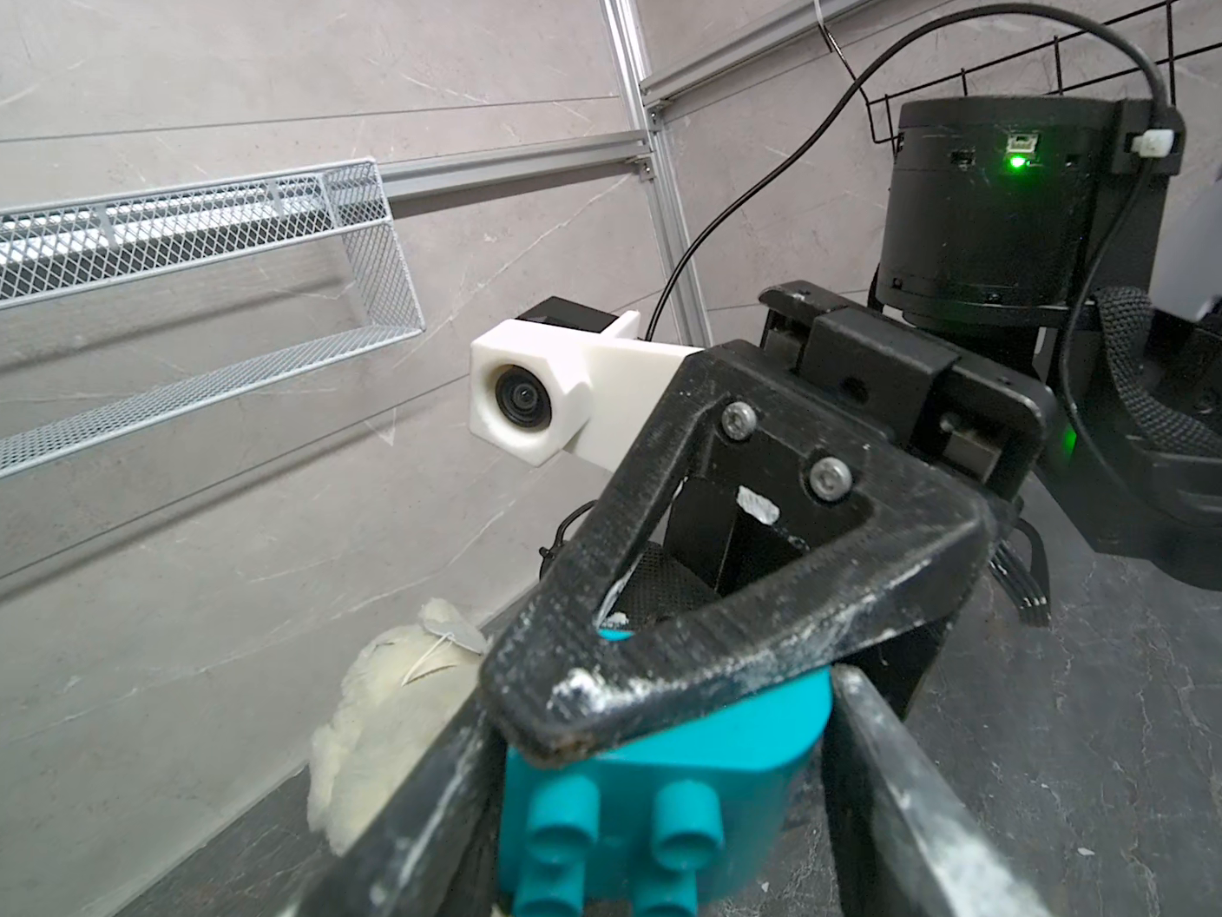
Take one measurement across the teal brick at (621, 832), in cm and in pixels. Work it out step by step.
Real size ≈ 4.0 cm
Endpoints: (497, 864), (790, 789)
Size in pixels = √((790 - 497)² + (864 - 789)²) = 302 px
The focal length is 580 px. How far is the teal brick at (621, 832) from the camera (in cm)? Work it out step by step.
Distance from the camera = focal length × real size / size in pixels = 580 × 4.0 / 302 = 7.7 cm
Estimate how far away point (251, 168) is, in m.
0.48
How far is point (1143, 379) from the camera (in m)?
0.17
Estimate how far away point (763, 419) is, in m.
0.11
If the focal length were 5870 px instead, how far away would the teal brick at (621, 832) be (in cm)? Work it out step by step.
Distance from the camera = focal length × real size / size in pixels = 5870 × 4.0 / 302 = 77.7 cm
